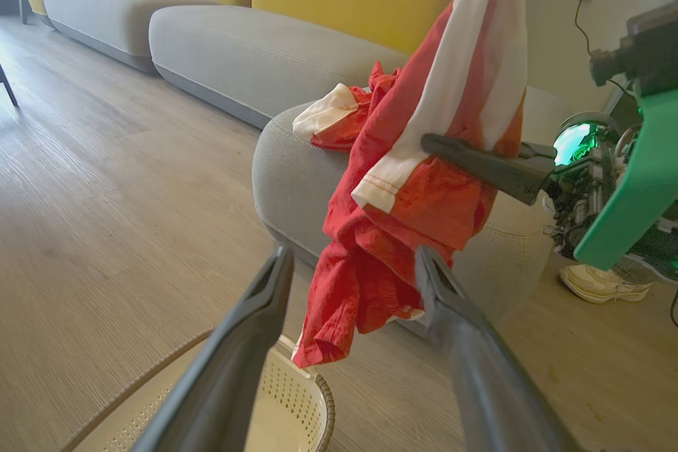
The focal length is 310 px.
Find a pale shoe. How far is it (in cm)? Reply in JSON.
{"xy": [599, 283], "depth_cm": 77.9}
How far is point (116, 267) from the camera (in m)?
0.662
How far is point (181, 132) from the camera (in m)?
1.145
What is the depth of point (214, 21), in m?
1.152
